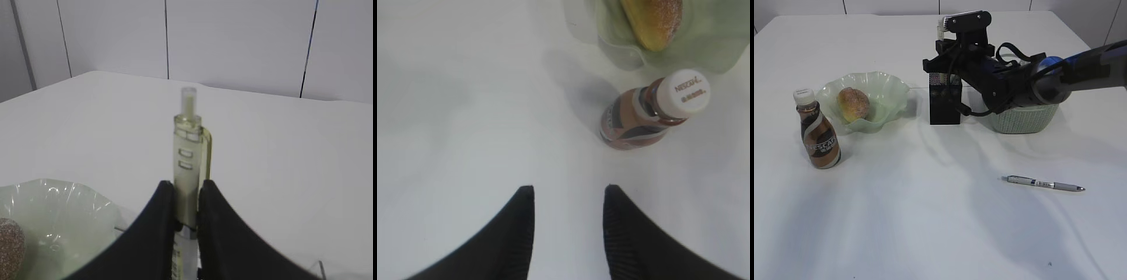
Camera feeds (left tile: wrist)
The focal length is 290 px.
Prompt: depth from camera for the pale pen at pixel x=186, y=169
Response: 111 mm.

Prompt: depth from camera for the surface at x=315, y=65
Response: 730 mm.

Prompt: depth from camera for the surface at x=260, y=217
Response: 362 mm.

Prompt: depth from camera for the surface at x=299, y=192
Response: 405 mm.

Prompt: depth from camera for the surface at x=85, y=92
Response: 795 mm.

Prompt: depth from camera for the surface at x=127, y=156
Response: 492 mm.

